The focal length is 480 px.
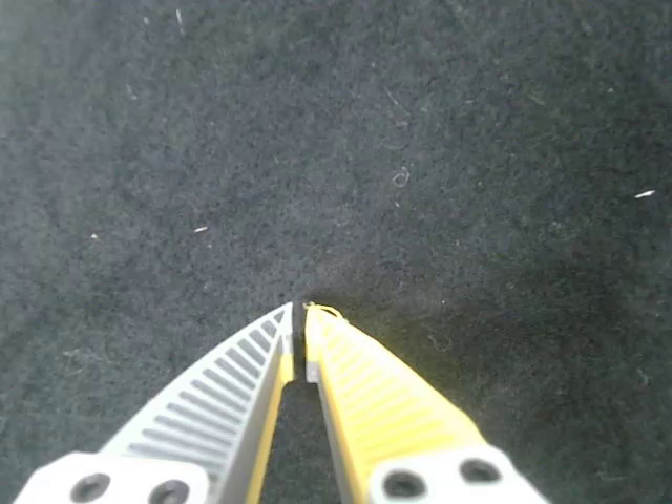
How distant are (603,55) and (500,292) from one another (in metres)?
0.067

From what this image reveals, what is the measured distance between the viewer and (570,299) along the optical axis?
132mm

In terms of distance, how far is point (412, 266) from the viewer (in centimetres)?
12.9

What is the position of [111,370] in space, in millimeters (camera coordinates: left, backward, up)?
(58, -131, -34)

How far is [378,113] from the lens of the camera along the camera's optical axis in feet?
0.405

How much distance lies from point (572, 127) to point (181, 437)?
4.65 inches

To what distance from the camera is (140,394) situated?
133mm

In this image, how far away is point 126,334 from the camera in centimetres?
13.0

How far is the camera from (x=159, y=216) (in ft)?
0.413

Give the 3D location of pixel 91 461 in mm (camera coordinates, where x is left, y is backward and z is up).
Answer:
(36, -73, -33)

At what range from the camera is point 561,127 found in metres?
0.125

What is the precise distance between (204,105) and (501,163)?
0.079 meters

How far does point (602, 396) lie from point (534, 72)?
0.301 ft

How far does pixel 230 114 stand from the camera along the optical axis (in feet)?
0.402

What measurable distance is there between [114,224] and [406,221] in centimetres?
7.7

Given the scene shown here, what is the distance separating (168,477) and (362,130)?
0.294 feet

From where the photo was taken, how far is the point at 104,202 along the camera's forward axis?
0.409ft

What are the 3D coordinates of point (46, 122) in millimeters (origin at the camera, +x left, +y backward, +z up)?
(71, -122, 31)
